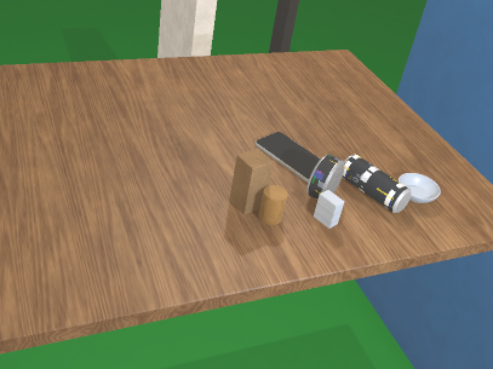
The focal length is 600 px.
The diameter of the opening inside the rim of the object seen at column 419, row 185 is 8 centimetres.
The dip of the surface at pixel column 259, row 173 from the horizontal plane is 89°.
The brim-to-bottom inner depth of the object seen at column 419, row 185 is 2 centimetres.
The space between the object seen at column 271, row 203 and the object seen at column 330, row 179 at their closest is 6 centimetres.
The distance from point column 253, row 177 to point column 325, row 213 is 15 centimetres.
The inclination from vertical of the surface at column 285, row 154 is 89°.
